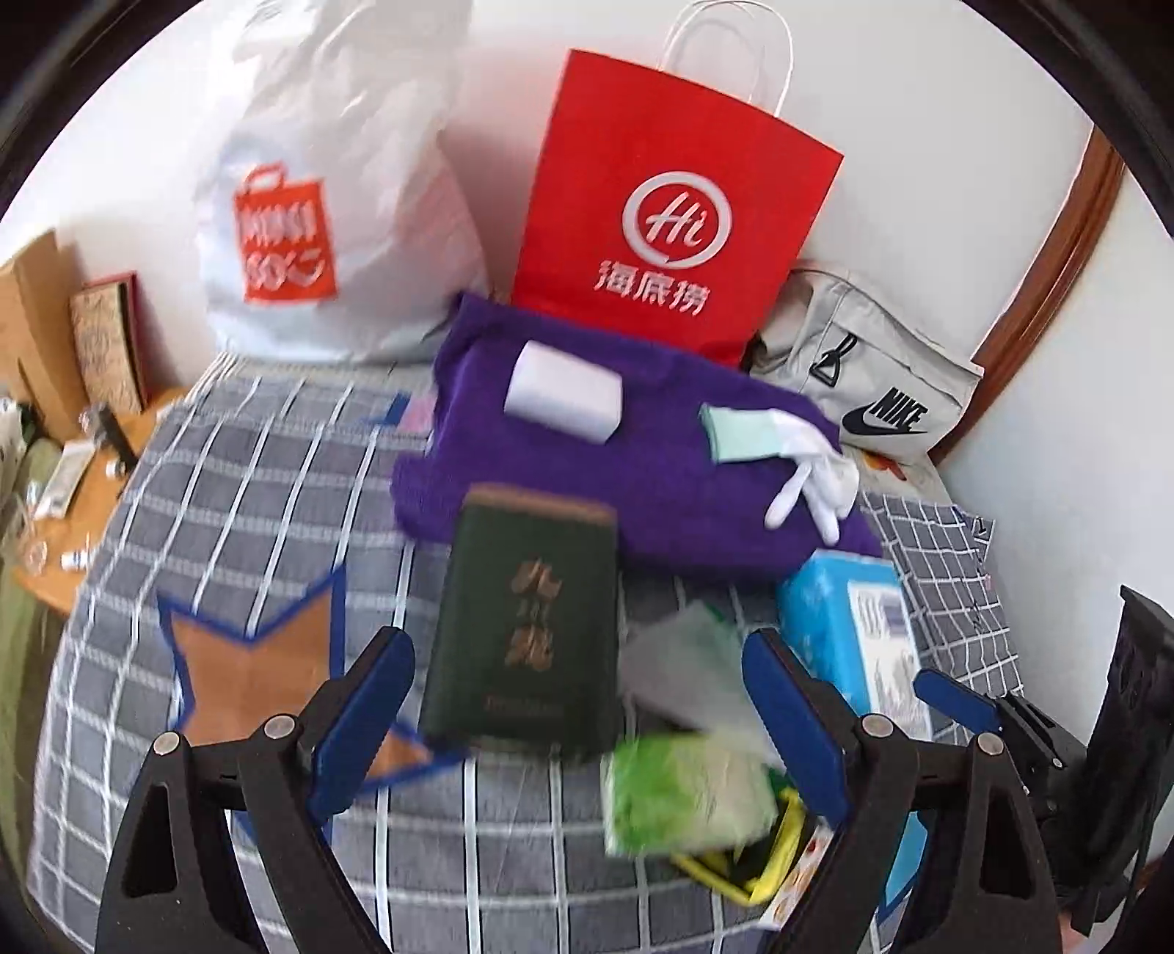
> Which has more distance from the camera: the white plastic bag at pixel (x=331, y=206) or the checked bedcover? Tell me briefly.
The checked bedcover is farther.
> Depth to the green book, please. Tell me briefly.
It's roughly 18.2 cm from the lens.
> Across, is the green book bigger than 10 cm?
No.
> Checking: how far is the red bag at pixel (x=676, y=213) from my camera right now? Tell me briefly.
Roughly 28.9 cm.
